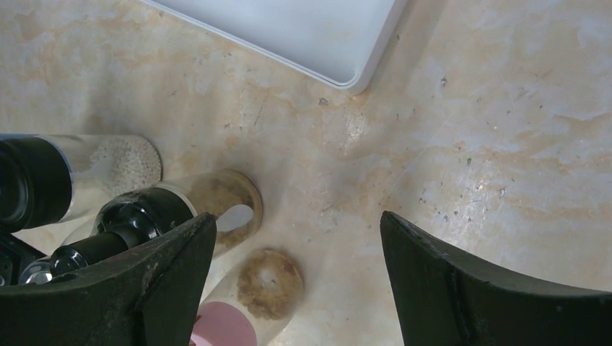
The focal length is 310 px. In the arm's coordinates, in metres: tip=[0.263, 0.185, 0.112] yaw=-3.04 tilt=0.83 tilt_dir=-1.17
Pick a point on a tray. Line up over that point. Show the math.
Tray: pixel (325, 36)
Where the gripper would land: (339, 191)
Gap right in the picture ≈ -0.010 m
Gap up in the picture ≈ 0.115 m
Picture right, in the arm's axes = (cos(yaw), sin(yaw)) = (cos(-3.04), sin(-3.04)) = (-0.995, -0.101)
Picture up, in the arm's axes = (-sin(yaw), cos(yaw)) = (0.101, -0.995)
Move = gap right × picture right + gap up × picture up = -0.010 × (-0.995, -0.101) + 0.115 × (0.101, -0.995) = (0.022, -0.113) m
New position = tip + move = (0.263, 0.185) + (0.022, -0.113) = (0.285, 0.072) m
Distance to move = √(0.022² + (-0.113)²) = 0.115 m
Already lined up (within 0.02 m)? 0.115 ≥ 0.02, so no
